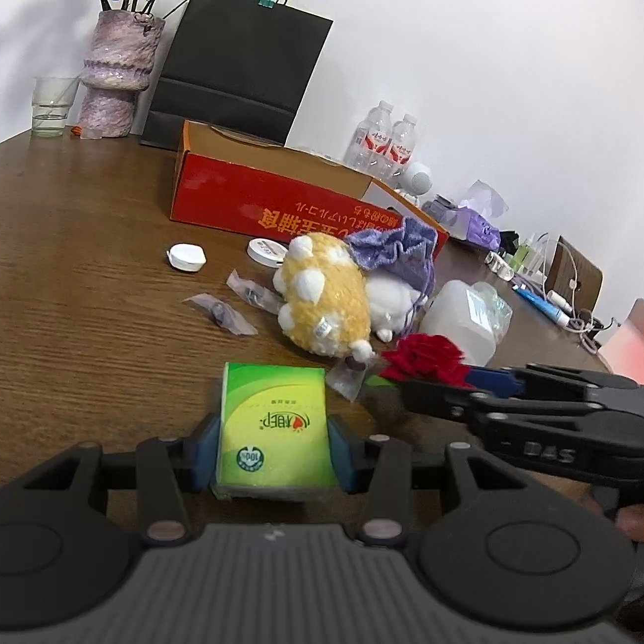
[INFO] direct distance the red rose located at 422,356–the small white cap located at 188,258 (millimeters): 181
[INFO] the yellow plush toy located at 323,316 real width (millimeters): 53
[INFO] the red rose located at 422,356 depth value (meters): 0.205
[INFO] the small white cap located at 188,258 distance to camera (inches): 10.7
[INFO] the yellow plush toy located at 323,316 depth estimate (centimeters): 21.7
